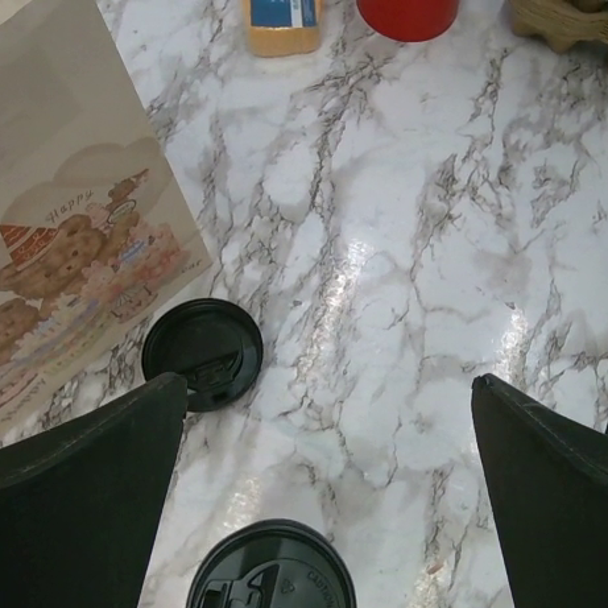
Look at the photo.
does the gripper's pointing line pass within 2 inches of the bag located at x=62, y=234
True or false?
=> false
how far is the lid located at x=273, y=579 away from the gripper tips
Tell me briefly.
=> Roughly 6.6 inches.
